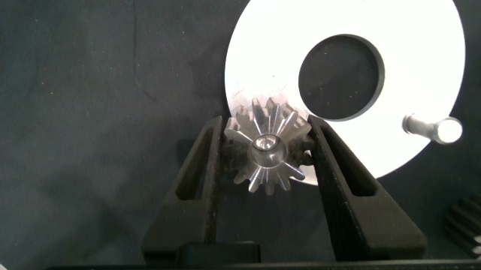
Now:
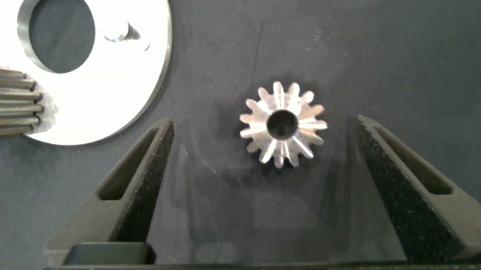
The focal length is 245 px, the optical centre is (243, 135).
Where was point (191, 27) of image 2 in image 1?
hidden
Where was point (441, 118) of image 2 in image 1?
out of view
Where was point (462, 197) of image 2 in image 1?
on the gripper
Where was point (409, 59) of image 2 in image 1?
out of view
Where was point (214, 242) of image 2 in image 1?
out of view
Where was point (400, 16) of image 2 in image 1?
out of view
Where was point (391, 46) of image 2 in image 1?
out of view
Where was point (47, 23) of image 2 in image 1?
[323, 61]
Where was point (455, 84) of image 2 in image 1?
out of view
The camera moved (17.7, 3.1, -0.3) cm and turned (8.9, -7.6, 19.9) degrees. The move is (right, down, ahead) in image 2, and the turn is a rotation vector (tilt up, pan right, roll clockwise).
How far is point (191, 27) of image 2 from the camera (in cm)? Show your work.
Match in image 1: hidden, so can't triangulate
Estimated depth ≈ 14.2 cm
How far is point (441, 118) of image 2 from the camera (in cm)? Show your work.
Match in image 1: out of view, so can't triangulate
Estimated depth ≈ 13.2 cm
